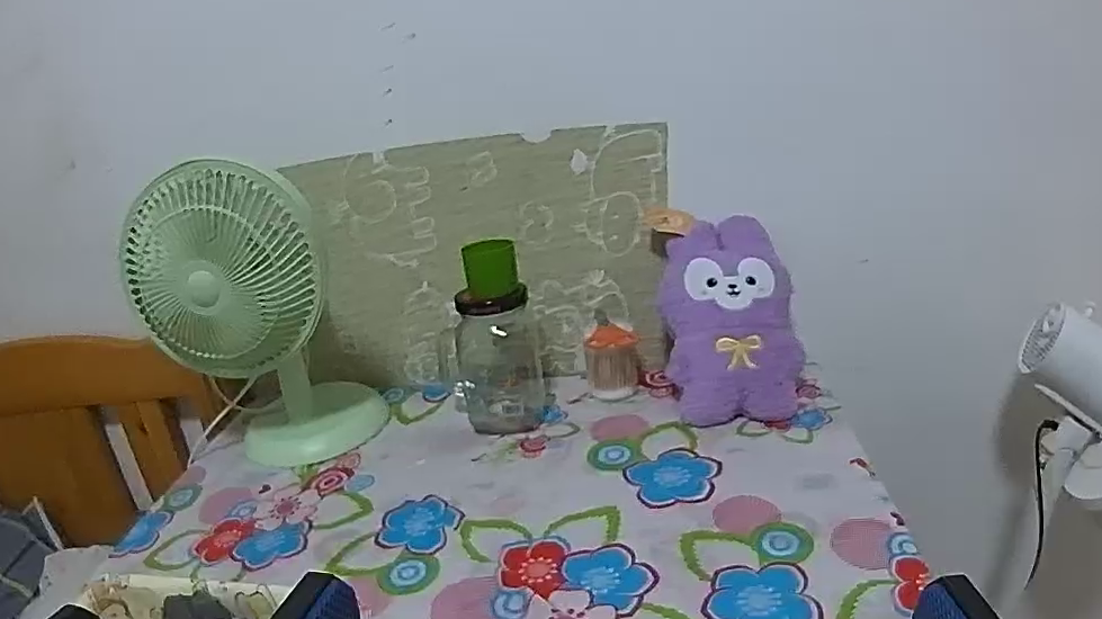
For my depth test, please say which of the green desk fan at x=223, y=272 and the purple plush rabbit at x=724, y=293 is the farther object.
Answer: purple plush rabbit
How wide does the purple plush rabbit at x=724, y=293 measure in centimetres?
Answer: 12.1
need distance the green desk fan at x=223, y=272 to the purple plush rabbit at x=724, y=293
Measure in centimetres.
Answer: 47.5
